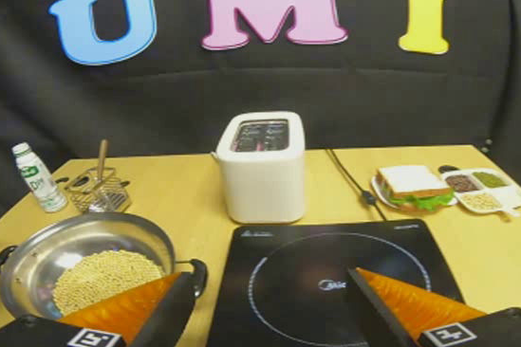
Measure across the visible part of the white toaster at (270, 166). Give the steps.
Physical size ≈ 11.7 cm
Opposite edges: (219, 168), (305, 166)
Size in the image = √((305 − 219)² + (168 − 166)²) = 86 px
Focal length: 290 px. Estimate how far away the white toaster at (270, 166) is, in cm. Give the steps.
Distance from the camera = focal length × physical size ÷ size in the image = 290 × 11.7 ÷ 86 = 39.5 cm
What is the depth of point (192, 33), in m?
0.60
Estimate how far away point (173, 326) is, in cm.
10.5
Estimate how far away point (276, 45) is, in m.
0.62
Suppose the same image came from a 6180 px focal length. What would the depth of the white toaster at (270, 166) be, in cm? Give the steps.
Distance from the camera = focal length × physical size ÷ size in the image = 6180 × 11.7 ÷ 86 = 840.8 cm
